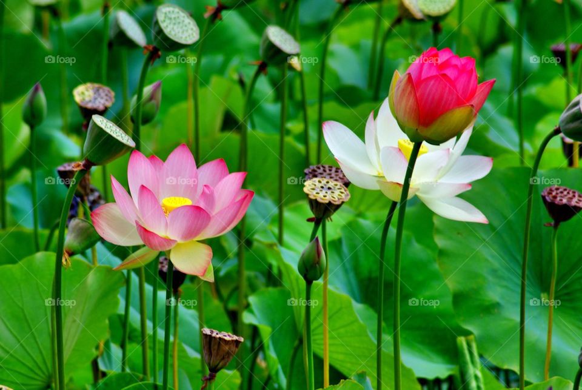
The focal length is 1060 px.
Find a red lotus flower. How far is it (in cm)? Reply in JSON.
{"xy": [437, 96], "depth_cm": 126.3}
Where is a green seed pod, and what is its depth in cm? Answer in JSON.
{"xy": [105, 141], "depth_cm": 125.6}
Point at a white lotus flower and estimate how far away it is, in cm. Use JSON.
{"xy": [393, 163], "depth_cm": 137.7}
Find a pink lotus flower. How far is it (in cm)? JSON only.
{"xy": [174, 207], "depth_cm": 134.4}
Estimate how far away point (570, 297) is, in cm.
174.0
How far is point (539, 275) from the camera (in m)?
1.76
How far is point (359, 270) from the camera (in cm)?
184.5
